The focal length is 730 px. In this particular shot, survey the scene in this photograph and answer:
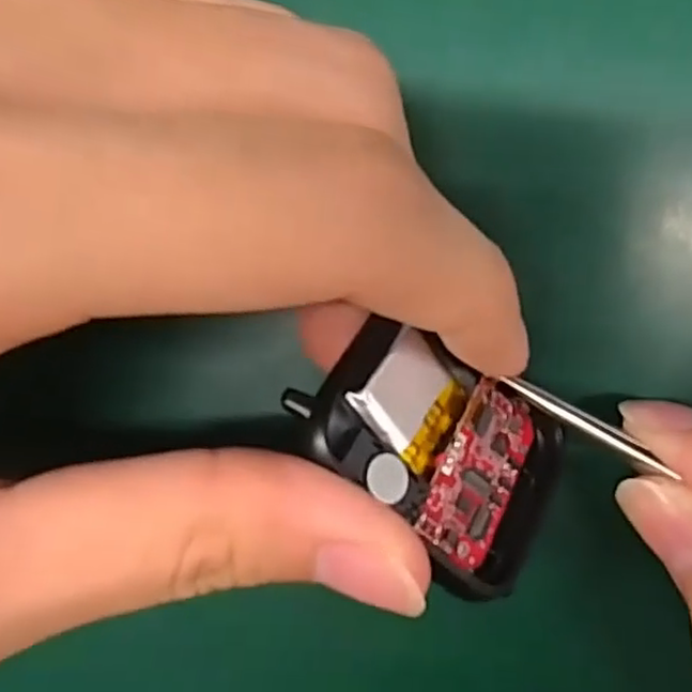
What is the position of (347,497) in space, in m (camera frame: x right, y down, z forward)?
(0.001, 0.020, 0.100)

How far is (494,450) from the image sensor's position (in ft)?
0.399

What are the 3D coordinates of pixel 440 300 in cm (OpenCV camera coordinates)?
(1.2, -0.6, 8.9)

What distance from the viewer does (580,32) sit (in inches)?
10.01

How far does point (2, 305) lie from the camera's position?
2.84 inches

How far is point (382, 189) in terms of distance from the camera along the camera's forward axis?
76 mm

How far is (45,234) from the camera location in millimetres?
70

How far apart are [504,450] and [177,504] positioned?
54 millimetres

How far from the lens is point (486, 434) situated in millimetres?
121

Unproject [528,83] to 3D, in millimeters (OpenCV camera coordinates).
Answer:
(69, -97, 262)

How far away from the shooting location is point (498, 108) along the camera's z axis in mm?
267

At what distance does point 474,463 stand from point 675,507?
0.105 ft

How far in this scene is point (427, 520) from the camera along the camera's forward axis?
0.368ft

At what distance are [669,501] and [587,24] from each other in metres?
0.205

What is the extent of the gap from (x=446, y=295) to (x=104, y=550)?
0.052 m

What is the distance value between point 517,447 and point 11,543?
7.6 centimetres

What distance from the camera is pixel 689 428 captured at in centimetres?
10.8
